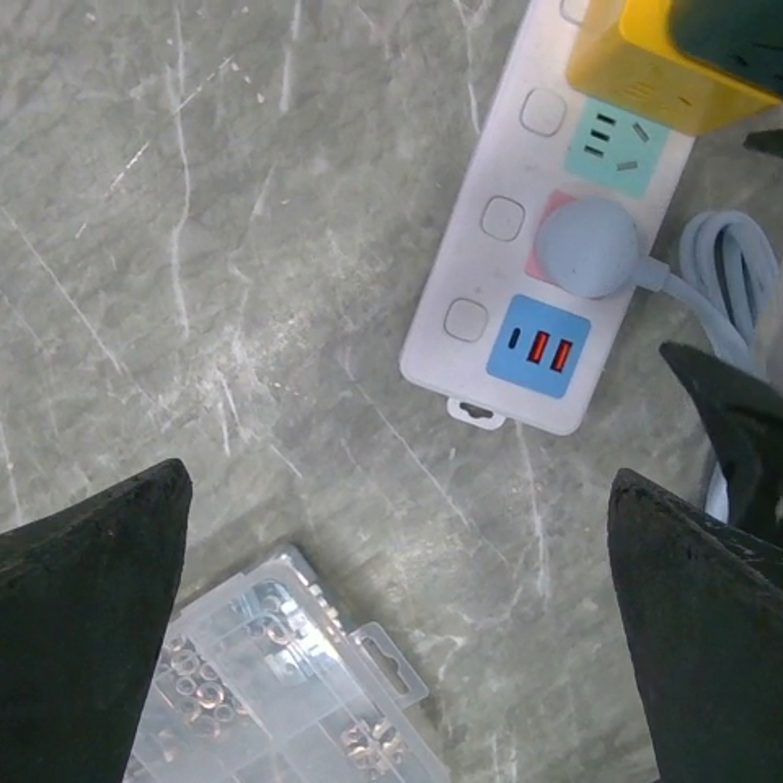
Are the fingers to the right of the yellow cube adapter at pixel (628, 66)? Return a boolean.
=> False
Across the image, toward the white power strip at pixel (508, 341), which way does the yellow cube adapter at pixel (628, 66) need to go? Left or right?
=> Left.
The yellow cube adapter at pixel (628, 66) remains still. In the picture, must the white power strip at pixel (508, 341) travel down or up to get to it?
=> Up.
